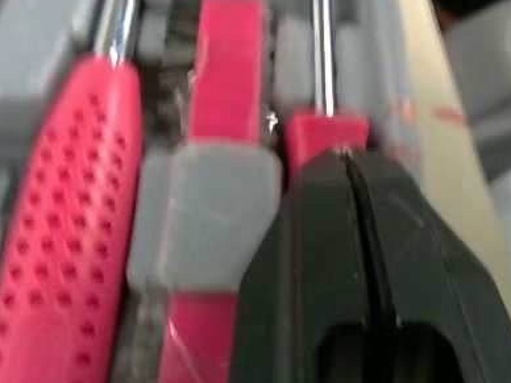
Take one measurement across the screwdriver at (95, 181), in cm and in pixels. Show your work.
Actual span ≈ 2.0 cm
Edge pixels: (28, 168), (134, 190)
Span in pixels = √((134 - 28)² + (190 - 168)²) = 108 px
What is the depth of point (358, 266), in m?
0.062
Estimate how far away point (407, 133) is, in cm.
10.4
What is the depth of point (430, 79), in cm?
14.0
